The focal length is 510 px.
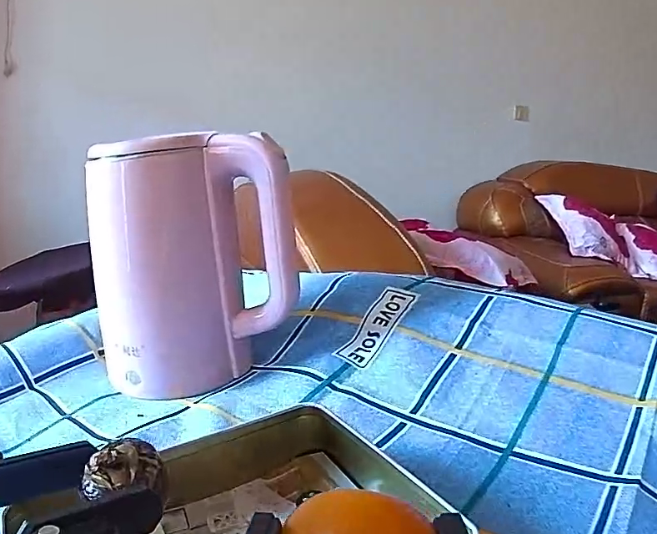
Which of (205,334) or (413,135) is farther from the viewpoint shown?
(413,135)

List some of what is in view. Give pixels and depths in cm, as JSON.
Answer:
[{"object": "tray", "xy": [304, 422], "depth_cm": 30.3}]

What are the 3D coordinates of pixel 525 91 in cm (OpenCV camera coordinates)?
(104.3, -101.8, 257.2)

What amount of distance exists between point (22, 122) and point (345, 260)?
172.3 centimetres

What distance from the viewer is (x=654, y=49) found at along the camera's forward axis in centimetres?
272.9

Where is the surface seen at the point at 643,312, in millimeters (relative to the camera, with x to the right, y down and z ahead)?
(1336, 125, 1895)

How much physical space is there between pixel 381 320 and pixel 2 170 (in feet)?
7.11

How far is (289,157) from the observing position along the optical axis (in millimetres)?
2325

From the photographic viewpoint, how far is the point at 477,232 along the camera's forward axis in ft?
7.90

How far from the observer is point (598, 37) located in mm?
2606

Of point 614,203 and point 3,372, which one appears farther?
point 614,203

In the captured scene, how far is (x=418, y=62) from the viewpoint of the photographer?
7.825 feet

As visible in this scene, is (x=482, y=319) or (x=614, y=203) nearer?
(x=482, y=319)

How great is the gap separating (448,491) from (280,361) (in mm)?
217

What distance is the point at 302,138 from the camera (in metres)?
2.32

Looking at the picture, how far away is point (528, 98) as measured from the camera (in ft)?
8.48

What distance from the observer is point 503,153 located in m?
2.62

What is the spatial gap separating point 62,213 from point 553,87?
8.470ft
